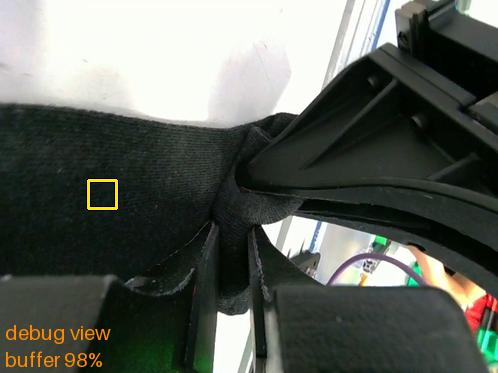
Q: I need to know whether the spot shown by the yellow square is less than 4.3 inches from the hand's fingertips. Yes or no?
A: yes
